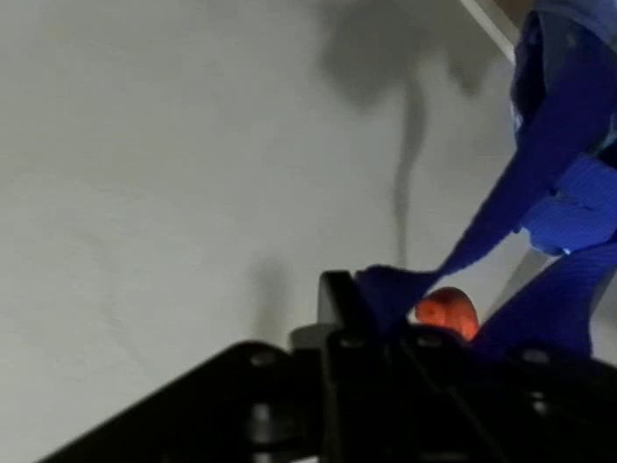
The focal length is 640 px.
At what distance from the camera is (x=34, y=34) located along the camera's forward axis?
0.692 metres

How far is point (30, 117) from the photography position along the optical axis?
644 mm

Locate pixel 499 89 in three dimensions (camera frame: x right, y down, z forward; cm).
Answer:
(33.4, -25.1, 119.2)

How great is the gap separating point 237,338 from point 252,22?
46.8 centimetres

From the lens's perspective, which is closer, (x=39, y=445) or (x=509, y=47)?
(x=39, y=445)

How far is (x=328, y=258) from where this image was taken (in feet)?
2.595

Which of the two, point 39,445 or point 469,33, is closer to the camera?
point 39,445

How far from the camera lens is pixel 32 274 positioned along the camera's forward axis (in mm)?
572

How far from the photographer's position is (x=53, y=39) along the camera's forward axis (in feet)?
2.305

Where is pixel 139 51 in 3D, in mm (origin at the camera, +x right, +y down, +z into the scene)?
(-204, -217, 767)

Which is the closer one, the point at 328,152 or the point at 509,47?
the point at 328,152

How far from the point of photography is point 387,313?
144 mm

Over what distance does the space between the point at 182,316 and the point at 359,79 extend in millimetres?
505

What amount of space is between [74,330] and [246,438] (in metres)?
0.499

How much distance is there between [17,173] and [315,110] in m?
0.424

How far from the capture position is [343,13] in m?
1.031

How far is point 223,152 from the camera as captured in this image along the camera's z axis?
77.1 centimetres

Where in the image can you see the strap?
(501,203)
